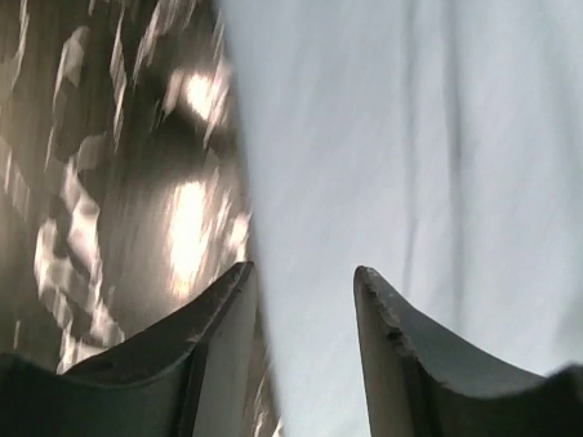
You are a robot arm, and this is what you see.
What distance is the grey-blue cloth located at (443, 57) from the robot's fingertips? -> Looks like 144mm.
